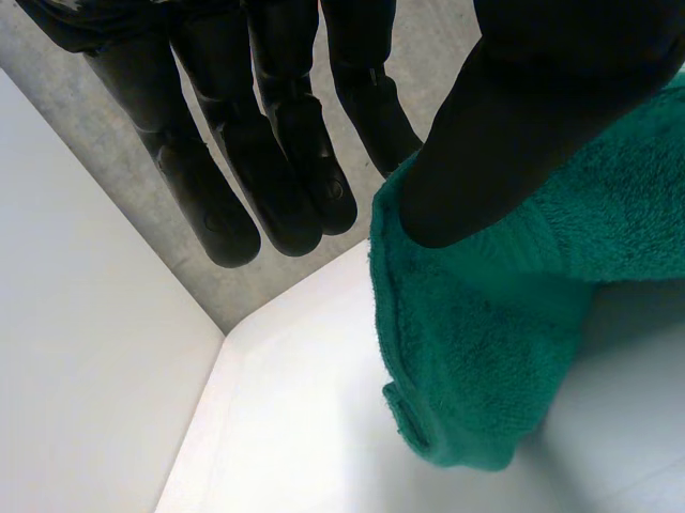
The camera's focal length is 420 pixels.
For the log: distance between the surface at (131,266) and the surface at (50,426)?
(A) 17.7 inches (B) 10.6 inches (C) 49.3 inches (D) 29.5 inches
B
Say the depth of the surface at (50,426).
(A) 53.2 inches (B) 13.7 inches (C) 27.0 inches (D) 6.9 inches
B
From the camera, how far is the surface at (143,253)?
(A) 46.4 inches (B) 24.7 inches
B
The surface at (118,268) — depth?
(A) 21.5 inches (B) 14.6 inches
A
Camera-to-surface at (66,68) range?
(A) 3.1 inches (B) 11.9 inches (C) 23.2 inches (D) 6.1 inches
C
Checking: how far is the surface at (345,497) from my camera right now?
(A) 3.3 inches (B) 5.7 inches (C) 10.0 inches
C
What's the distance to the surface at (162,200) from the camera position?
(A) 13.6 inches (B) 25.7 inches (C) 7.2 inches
B
